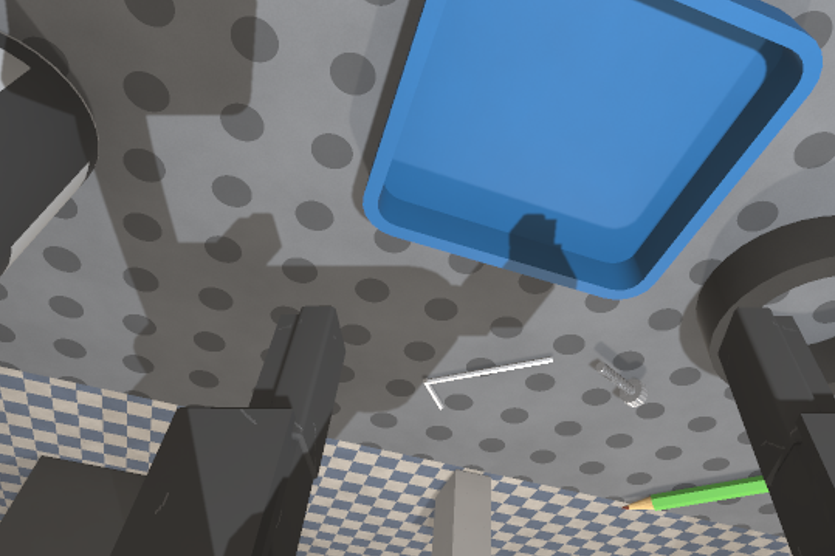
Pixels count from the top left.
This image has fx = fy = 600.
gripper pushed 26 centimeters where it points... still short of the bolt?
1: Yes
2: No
2

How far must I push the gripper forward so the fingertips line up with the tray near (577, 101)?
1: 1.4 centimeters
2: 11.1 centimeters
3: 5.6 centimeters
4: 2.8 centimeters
2

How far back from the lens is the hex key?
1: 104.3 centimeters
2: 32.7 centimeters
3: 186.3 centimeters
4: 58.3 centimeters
2

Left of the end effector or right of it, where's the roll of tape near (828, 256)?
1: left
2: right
2

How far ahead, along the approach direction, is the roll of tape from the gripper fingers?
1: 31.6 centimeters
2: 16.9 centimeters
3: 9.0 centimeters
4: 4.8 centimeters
3

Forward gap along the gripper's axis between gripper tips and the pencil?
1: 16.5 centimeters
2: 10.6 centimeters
2

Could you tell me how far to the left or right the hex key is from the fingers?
1.0 centimeters left

